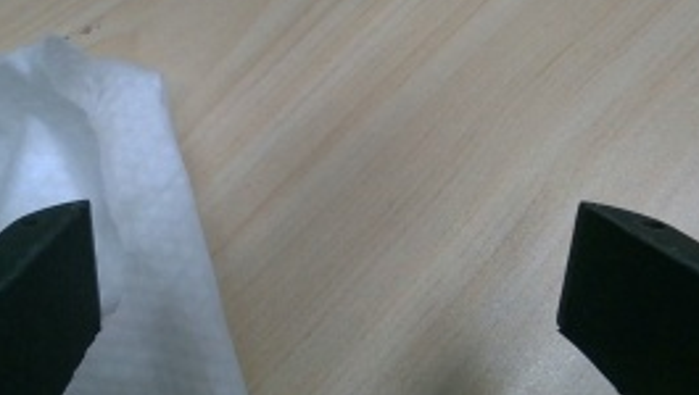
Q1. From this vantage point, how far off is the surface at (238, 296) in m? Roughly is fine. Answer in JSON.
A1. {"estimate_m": 0.13}

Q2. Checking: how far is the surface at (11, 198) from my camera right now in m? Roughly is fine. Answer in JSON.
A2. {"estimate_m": 0.11}

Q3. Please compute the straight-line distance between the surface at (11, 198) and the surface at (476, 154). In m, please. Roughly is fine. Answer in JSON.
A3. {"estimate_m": 0.11}

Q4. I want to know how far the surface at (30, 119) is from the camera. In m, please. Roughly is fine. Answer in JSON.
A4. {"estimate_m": 0.11}

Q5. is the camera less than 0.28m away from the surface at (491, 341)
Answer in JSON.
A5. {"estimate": true}

